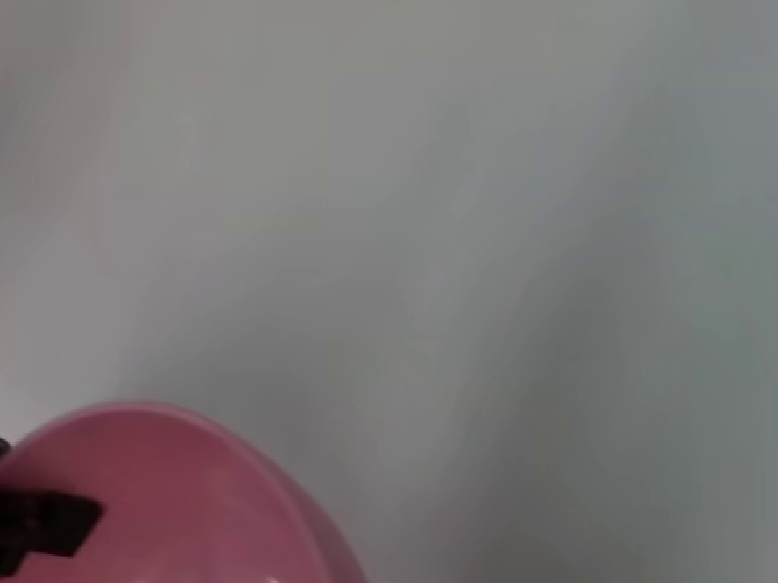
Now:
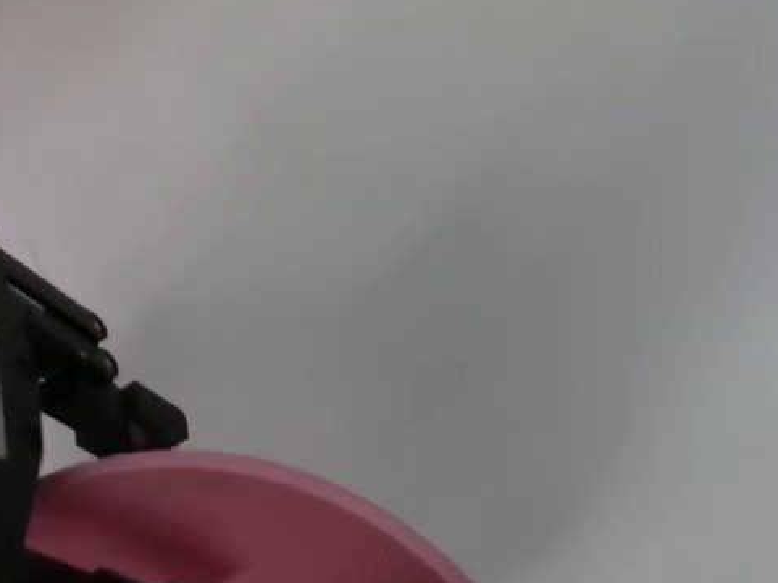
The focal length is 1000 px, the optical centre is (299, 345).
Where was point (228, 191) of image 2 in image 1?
[140, 314]
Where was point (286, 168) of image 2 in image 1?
[173, 285]
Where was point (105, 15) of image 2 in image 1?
[30, 224]
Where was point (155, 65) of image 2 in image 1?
[70, 246]
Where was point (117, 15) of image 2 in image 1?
[37, 222]
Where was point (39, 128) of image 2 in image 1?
[7, 314]
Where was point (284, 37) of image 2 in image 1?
[149, 198]
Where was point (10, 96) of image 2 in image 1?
out of view
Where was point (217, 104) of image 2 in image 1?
[117, 257]
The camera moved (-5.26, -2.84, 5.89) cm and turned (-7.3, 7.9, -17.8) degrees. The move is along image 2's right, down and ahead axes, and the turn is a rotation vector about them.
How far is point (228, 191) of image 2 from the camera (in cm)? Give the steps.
Match in image 1: (140, 314)
Lens distortion: small
Corrected for the turn = (140, 314) rotated by (7.3, -7.9, 17.8) degrees = (31, 112)
Shift in x = 31 − 228 = -197 px
Pixels from centre = 31 − 299 = -268 px
Depth = (focal length × move right − pixels from centre × move ahead) ÷ shift = (1000 × (-5.26) − (-268) × 5.89) ÷ (-197) = (-5260 − (-1578.52)) ÷ (-197) = -3681.48 ÷ (-197) = 18.7 cm
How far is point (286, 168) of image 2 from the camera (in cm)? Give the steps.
Match in image 1: (173, 285)
Lens distortion: small
Corrected for the turn = (173, 285) rotated by (7.3, -7.9, 17.8) degrees = (74, 95)
Shift in x = 74 − 286 = -212 px
Pixels from centre = 74 − 299 = -225 px
Depth = (focal length × move right − pixels from centre × move ahead) ÷ shift = (1000 × (-5.26) − (-225) × 5.89) ÷ (-212) = (-5260 − (-1325.25)) ÷ (-212) = -3934.75 ÷ (-212) = 18.6 cm
